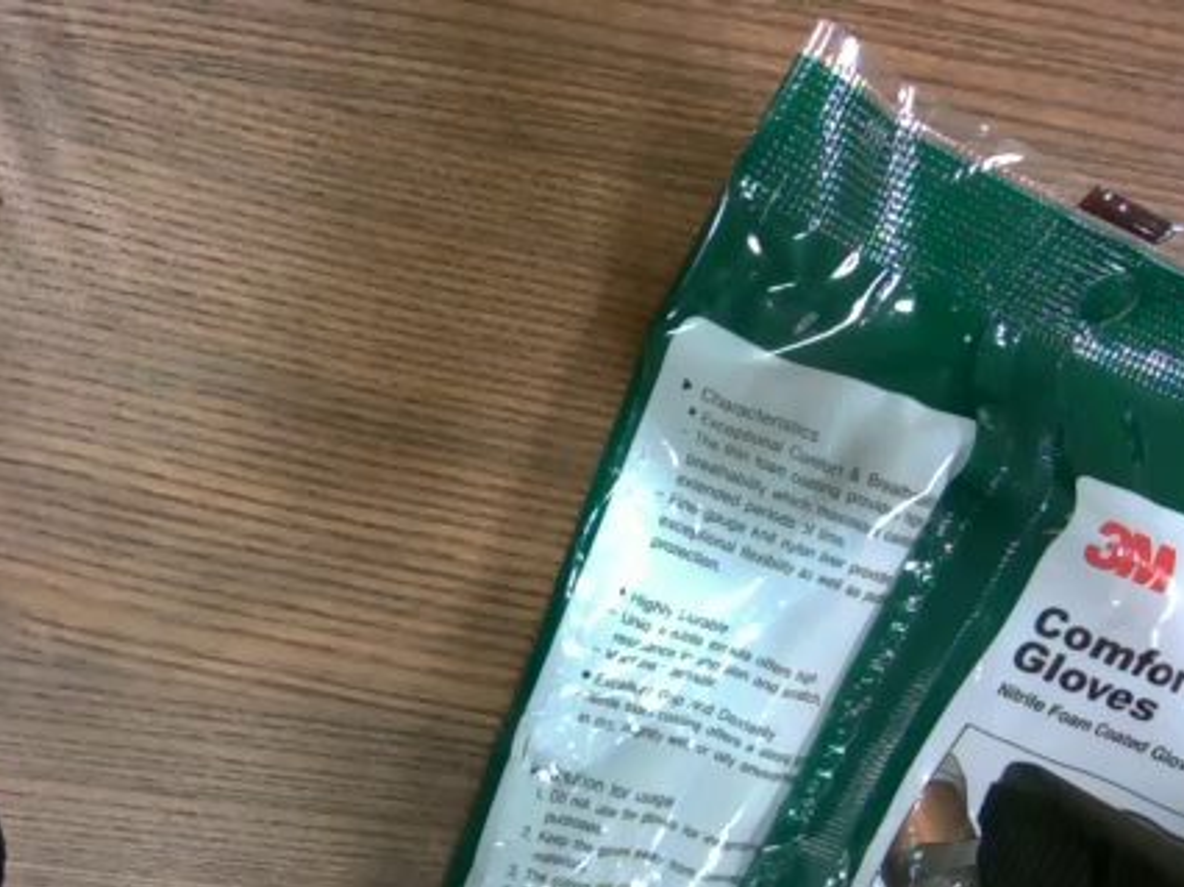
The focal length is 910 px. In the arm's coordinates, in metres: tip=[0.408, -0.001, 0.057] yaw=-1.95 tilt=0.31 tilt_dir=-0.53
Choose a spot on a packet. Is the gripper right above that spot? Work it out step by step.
Packet: pixel (790, 532)
Going straight down, the gripper lands at: (487, 632)
Offset right in the image ≈ 0.050 m
Offset up in the image ≈ 0.021 m
Image right, in the arm's axes = (cos(yaw), sin(yaw)) = (cos(-1.95), sin(-1.95)) = (-0.370, -0.929)
Image up, in the arm's axes = (-sin(yaw), cos(yaw)) = (0.929, -0.370)
Move = offset right × image right + offset up × image up = 0.050 × (-0.370, -0.929) + 0.021 × (0.929, -0.370) = (0.001, -0.054) m
New position = tip + move = (0.408, -0.001) + (0.001, -0.054) = (0.409, -0.055) m
Length of the move = √(0.001² + (-0.054)²) = 0.054 m
Lined up (within 0.02 m)? 0.054 ≥ 0.02, so no
